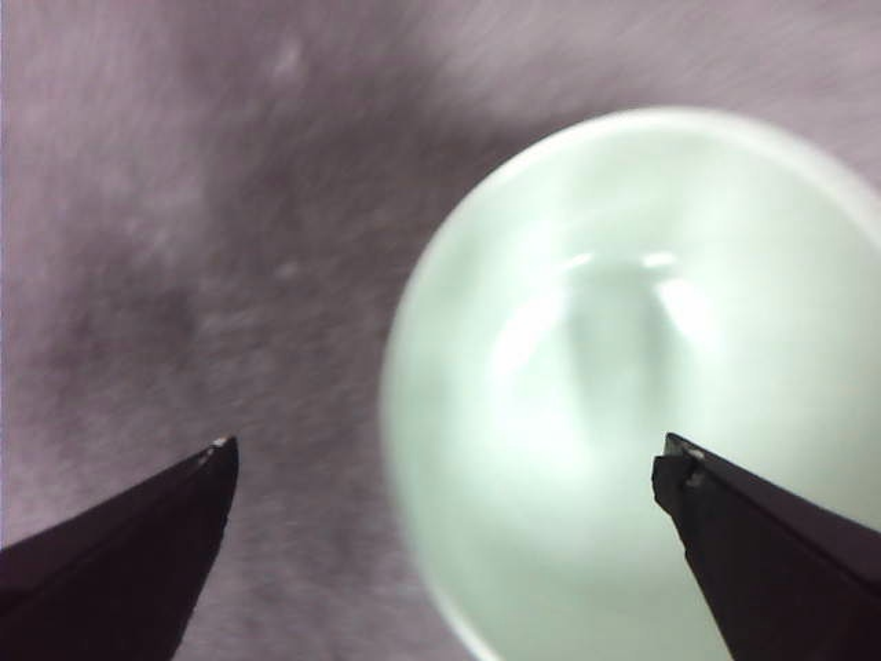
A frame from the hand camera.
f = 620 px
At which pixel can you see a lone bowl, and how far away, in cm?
<647, 387>, 21 centimeters
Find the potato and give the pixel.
Not in this picture
